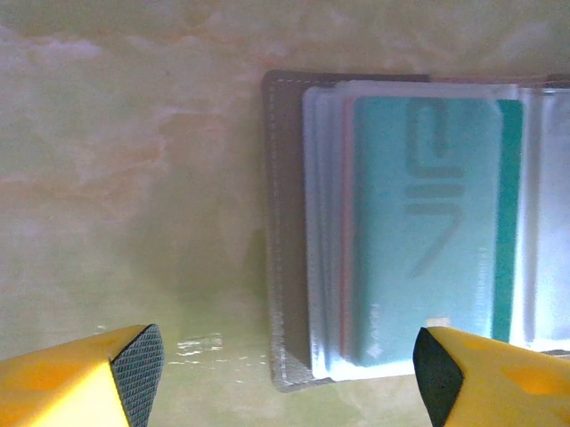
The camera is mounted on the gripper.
required lateral move for the teal card at pixel (427, 231) - Right.
fingers-to-teal card at pixel (427, 231) vertical offset, tool frame - Up: 1.3 cm.
the teal card at pixel (427, 231) ahead of fingertips along the gripper's axis - 2.7 cm.
